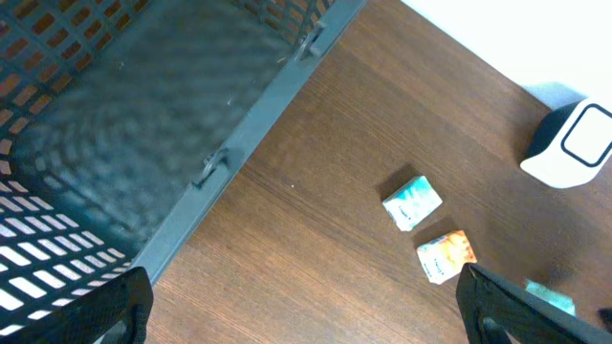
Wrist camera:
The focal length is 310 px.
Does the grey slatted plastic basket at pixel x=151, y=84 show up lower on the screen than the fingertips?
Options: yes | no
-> no
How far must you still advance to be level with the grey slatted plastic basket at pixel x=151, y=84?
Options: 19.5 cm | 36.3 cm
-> 36.3 cm
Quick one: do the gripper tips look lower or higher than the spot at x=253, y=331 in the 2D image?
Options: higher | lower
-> higher
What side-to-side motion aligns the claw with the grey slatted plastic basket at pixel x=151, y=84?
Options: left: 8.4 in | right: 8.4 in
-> left: 8.4 in
